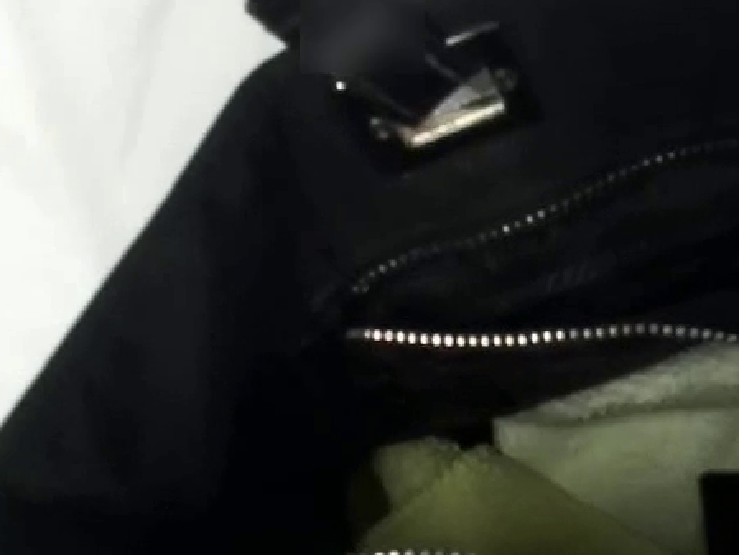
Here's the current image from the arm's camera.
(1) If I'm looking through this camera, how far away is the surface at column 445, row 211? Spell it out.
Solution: Twenty centimetres.
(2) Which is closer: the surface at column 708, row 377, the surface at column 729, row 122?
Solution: The surface at column 729, row 122.
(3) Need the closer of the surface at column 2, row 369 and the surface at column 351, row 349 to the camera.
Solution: The surface at column 351, row 349.
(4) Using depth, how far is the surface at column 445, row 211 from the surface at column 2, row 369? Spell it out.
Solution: Nineteen centimetres.
